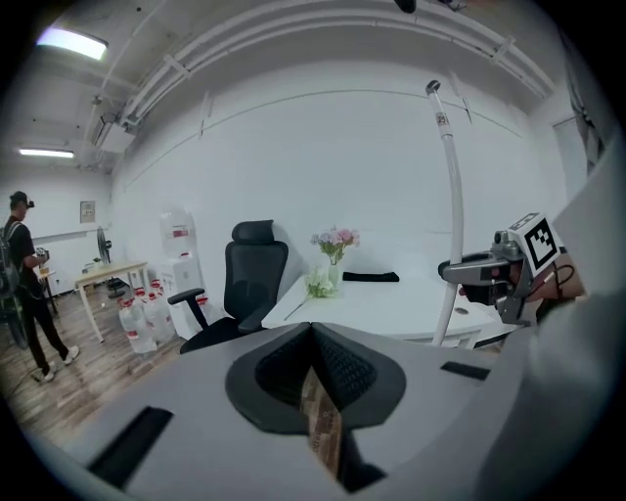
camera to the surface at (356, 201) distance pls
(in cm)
It's about 91 cm away.

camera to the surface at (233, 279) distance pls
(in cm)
It's about 100 cm away.

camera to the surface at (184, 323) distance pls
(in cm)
It's about 109 cm away.

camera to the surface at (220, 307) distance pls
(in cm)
It's about 133 cm away.

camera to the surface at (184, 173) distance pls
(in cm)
It's about 119 cm away.

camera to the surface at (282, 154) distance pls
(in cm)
It's about 96 cm away.

